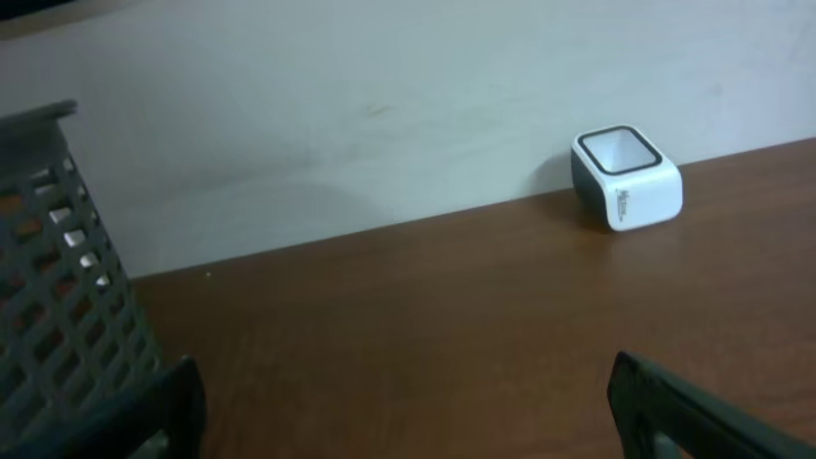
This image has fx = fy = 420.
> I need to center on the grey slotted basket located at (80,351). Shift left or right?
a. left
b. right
a. left
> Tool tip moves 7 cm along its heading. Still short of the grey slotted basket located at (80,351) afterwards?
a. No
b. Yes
b. Yes
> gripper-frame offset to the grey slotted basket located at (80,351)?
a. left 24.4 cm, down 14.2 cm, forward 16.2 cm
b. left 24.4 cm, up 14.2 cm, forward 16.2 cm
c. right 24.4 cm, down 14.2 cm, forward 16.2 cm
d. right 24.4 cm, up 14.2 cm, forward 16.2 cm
a. left 24.4 cm, down 14.2 cm, forward 16.2 cm
